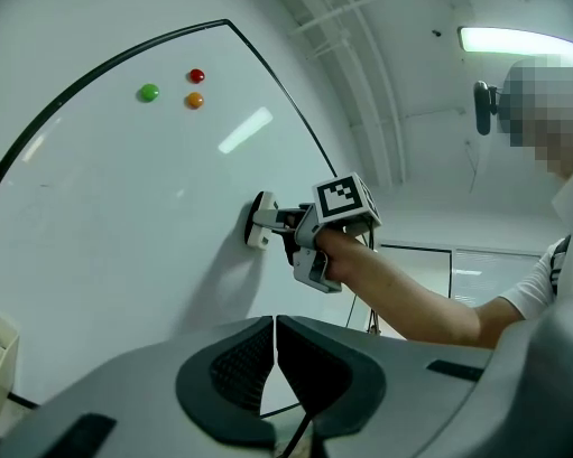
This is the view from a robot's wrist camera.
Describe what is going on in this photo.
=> A person at the right is using a hand-held gripper to hold an eraser against a large whiteboard. A few colored round magnets are stuck on the upper part of the board. The dark jaws of another gripper are visible at the bottom of the view, and the room has white walls and a bright ceiling light.
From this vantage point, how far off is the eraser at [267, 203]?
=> Somewhere near 31.3 centimeters.
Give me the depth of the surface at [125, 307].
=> Around 16.3 centimeters.
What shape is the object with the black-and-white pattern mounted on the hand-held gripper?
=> A cube
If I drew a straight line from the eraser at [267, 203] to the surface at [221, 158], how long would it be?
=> 12.1 centimeters
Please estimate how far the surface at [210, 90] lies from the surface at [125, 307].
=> Approximately 40.5 centimeters.
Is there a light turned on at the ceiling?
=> Yes, a bright light is on at the upper right.
